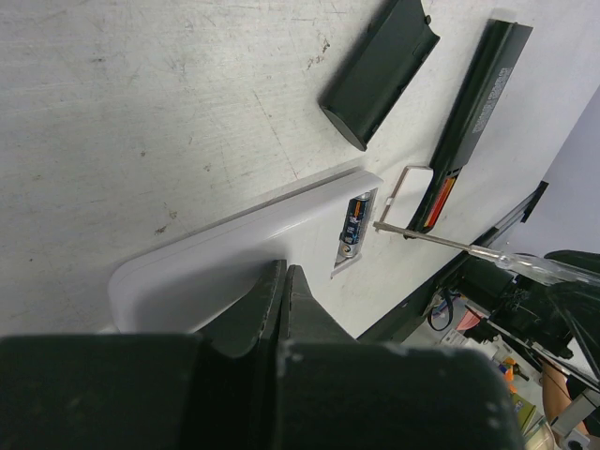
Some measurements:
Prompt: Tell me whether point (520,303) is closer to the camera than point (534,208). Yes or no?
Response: Yes

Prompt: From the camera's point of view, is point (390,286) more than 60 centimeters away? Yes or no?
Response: No

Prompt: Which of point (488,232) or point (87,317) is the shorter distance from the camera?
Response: Point (87,317)

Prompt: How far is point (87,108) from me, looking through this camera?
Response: Approx. 9 centimeters

